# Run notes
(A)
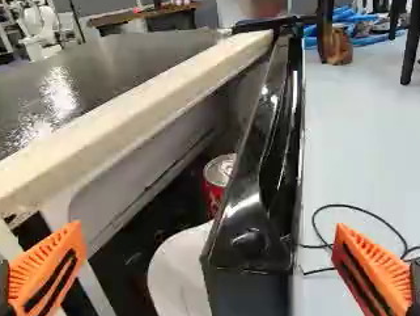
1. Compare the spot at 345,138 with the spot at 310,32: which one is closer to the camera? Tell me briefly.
It's the spot at 345,138.
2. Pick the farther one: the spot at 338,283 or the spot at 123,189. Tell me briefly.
Farther: the spot at 338,283
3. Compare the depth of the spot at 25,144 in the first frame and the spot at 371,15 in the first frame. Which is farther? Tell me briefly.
Looks like the spot at 371,15 in the first frame.
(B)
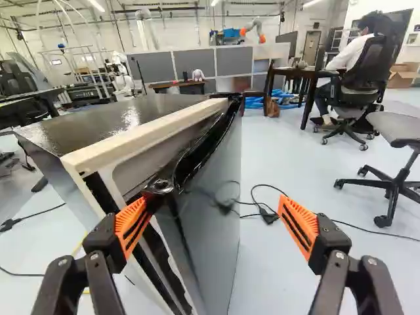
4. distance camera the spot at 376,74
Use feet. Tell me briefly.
Roughly 4.9 feet.
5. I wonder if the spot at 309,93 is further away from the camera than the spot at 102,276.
yes
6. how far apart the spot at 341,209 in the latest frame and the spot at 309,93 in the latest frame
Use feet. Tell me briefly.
I'd say 5.2 feet.
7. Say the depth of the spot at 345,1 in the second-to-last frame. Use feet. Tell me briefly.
It's about 12.5 feet away.
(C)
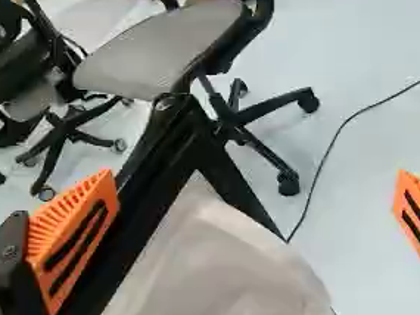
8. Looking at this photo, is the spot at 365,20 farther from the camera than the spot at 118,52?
yes
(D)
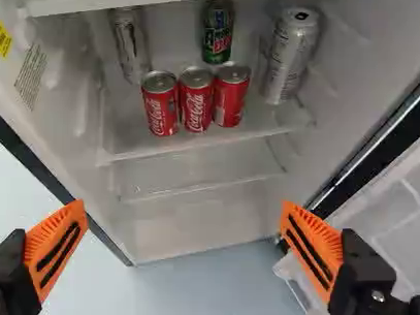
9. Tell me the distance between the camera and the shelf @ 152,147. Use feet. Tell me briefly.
I'd say 1.4 feet.
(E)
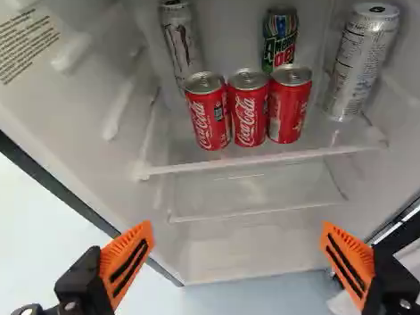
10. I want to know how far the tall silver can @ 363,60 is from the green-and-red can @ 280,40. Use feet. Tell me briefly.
The distance is about 0.5 feet.
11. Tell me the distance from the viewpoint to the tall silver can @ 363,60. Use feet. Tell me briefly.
0.9 feet.
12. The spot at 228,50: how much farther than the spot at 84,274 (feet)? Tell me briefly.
The spot at 228,50 sits 1.2 feet further back.
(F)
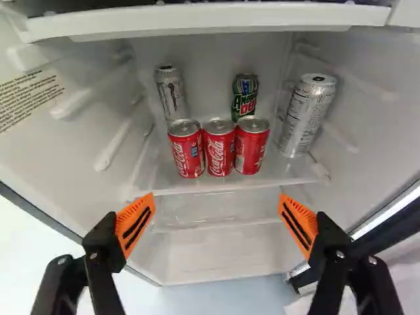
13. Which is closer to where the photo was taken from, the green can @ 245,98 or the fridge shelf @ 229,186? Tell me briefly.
The fridge shelf, it seems.
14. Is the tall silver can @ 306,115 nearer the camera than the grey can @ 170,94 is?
yes
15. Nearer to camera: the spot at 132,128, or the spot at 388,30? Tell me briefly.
That would be the spot at 388,30.
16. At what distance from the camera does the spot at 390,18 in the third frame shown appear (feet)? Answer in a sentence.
The camera is 4.7 feet from the spot at 390,18 in the third frame shown.
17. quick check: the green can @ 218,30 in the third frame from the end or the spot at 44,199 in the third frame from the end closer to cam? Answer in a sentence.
The closer one is the green can @ 218,30 in the third frame from the end.
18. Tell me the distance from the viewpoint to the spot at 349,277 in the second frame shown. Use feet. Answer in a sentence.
The camera is 0.3 feet from the spot at 349,277 in the second frame shown.
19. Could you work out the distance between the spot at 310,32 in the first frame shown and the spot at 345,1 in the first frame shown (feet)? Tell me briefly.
Just about 3.1 feet.
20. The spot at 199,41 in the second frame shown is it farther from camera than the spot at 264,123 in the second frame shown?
yes
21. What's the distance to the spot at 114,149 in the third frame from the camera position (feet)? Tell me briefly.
I'd say 5.8 feet.
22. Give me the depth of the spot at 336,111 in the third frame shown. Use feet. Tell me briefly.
4.1 feet or so.
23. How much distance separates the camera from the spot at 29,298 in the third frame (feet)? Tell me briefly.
About 0.4 feet.
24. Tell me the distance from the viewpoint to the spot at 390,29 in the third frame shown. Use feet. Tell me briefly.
It's about 4.6 feet away.
